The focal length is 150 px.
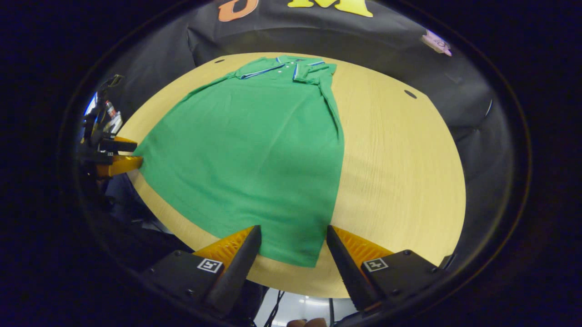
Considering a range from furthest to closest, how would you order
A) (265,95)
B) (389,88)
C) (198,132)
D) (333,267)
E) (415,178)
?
(389,88) > (265,95) > (198,132) > (415,178) > (333,267)

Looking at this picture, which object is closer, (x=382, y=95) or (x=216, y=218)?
(x=216, y=218)

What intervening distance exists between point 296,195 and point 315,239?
5.8 cm

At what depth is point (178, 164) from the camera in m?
0.172

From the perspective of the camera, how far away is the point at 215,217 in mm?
141

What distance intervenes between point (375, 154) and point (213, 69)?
2.104 ft

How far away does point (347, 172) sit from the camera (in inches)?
6.82

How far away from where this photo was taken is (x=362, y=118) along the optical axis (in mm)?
226

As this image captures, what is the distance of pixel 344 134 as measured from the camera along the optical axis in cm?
20.5

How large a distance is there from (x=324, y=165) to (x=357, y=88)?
0.905 ft

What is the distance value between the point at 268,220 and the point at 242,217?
0.029 m

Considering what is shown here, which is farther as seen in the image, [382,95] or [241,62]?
[241,62]

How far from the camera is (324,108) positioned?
23.0 cm

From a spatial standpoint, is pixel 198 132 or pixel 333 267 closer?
pixel 333 267

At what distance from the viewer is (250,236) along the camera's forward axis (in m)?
0.113

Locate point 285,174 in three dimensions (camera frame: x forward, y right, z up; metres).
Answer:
(0.169, -0.007, -0.009)

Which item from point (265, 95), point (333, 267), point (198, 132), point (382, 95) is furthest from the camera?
point (382, 95)

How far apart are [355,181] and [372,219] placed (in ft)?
0.188

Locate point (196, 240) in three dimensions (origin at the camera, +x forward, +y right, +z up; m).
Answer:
(0.125, -0.114, -0.099)

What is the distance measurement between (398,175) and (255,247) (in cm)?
20.9

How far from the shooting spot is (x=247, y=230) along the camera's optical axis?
12.5cm

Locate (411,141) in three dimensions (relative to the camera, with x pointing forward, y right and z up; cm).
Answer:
(20.5, 23.2, 5.7)

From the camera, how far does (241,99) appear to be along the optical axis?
243mm
